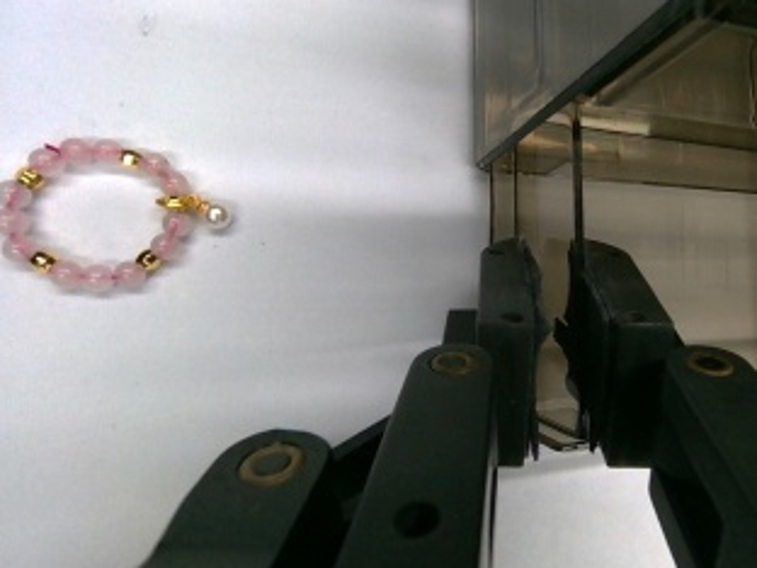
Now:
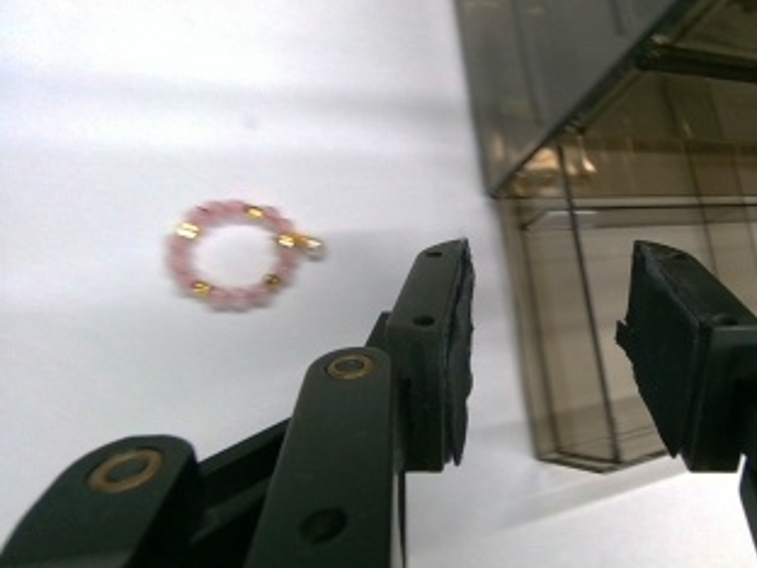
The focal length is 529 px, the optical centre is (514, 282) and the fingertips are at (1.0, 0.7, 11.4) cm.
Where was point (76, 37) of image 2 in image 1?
out of view
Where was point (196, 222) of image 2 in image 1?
[42, 167]
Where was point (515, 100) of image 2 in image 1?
[518, 52]
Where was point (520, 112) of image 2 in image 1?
[522, 64]
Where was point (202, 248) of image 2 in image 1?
[48, 205]
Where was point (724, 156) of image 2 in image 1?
out of view
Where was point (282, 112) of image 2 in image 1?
[196, 17]
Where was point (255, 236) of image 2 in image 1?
[131, 194]
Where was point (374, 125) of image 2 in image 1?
[330, 50]
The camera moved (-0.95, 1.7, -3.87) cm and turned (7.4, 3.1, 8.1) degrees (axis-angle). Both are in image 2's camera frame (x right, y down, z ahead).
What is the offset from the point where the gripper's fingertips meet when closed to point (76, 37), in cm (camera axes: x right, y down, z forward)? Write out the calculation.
Match in image 1: out of view, so can't triangulate
Depth: about 12.2 cm
Right of the camera = (x - centre x) * depth / focal length = (76 - 514) * 12.2 / 529 = -10.1 cm
Down from the camera = (y - centre y) * depth / focal length = (37 - 282) * 12.2 / 529 = -5.7 cm
From the fingertips = (right, down, depth) - fingertips = (-10.1, -5.7, 12.2) - (1.0, 0.7, 11.4) = (-11.1, -6.4, 0.8) cm
Between the fingers? no
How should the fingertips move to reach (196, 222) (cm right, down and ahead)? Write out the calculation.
Match in image 1: (42, 167)
Lens distortion: small
Without the rotation = (42, 167) rotated by (-7.4, -3.1, -8.1) degrees = (-13, 305)
Disparity in x = -13 - 196 = -209 px
Pixels from centre = -13 - 514 = -527 px
Depth = (focal length * move right - pixels from centre * move ahead) / disparity = (529 * (-0.95) - (-527) * (-3.87)) / (-209) = (-502.55 - 2039.49) / (-209) = -2542.04 / (-209) = 12.2 cm
Right of the camera = (x - centre x) * depth / focal length = (196 - 514) * 12.2 / 529 = -7.3 cm
Down from the camera = (y - centre y) * depth / focal length = (222 - 282) * 12.2 / 529 = -1.4 cm
From the fingertips = (right, down, depth) - fingertips = (-7.3, -1.4, 12.2) - (1.0, 0.7, 11.4) = (-8.3, -2.1, 0.8) cm
Between the fingers? no
